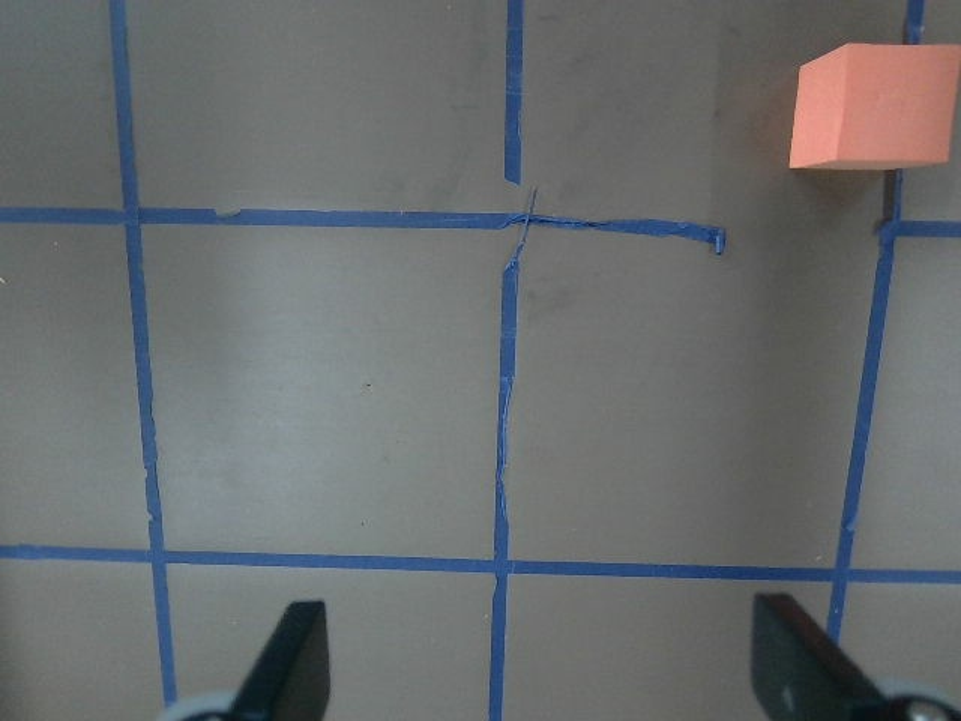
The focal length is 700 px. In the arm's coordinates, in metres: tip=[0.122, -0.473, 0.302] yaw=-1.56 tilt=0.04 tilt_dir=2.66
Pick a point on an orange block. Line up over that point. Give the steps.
Orange block: at (876, 104)
Where the gripper would land: (514, 386)
Gap right in the image ≈ 0.194 m
Gap up in the image ≈ 0.158 m
Image right, in the arm's axes = (cos(yaw), sin(yaw)) = (cos(-1.56), sin(-1.56)) = (0.011, -1.000)
Image up, in the arm's axes = (-sin(yaw), cos(yaw)) = (1.000, 0.011)
Move = gap right × image right + gap up × image up = 0.194 × (0.011, -1.000) + 0.158 × (1.000, 0.011) = (0.160, -0.192) m
New position = tip + move = (0.122, -0.473) + (0.160, -0.192) = (0.282, -0.665) m
Distance to move = √(0.160² + (-0.192)²) = 0.250 m
Lined up before the move (within 0.02 m)? 0.250 ≥ 0.02, so no
